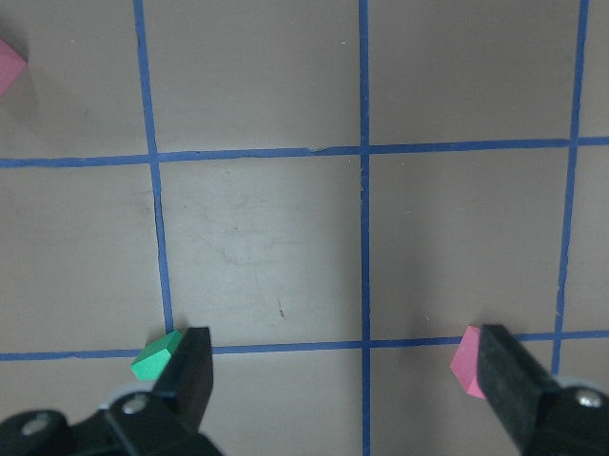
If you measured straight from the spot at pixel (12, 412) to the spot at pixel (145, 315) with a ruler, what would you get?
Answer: approximately 0.218 m
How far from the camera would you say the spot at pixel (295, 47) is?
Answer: approximately 0.483 m
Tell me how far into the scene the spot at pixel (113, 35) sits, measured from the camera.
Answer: approximately 0.477 m
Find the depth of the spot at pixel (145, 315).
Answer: approximately 0.538 m
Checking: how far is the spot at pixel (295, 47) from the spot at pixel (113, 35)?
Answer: approximately 0.196 m
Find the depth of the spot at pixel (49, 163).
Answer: approximately 0.501 m
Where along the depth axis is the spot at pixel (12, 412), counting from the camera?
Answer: approximately 0.558 m
